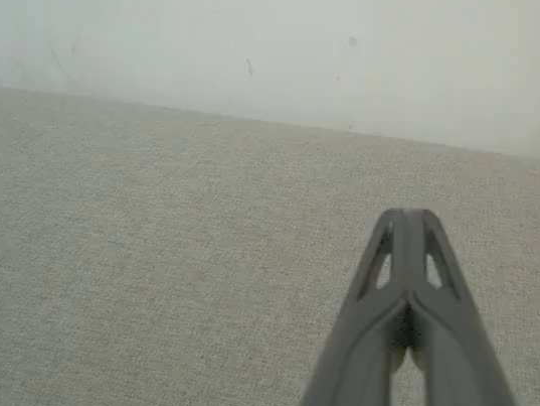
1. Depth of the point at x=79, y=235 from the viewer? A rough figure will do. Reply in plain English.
About 35 centimetres from the camera.
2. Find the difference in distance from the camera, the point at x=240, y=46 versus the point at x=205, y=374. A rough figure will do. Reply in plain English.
33 centimetres behind.
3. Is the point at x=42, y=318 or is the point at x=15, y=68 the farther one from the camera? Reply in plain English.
The point at x=15, y=68 is farther.
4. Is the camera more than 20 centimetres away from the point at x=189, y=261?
Yes.
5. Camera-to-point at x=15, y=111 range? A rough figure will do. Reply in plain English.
The depth is 51 centimetres.
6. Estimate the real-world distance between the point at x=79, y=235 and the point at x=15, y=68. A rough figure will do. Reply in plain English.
I'd say 50 centimetres.
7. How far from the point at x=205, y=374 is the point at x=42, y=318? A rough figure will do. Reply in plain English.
Best guess: 10 centimetres.
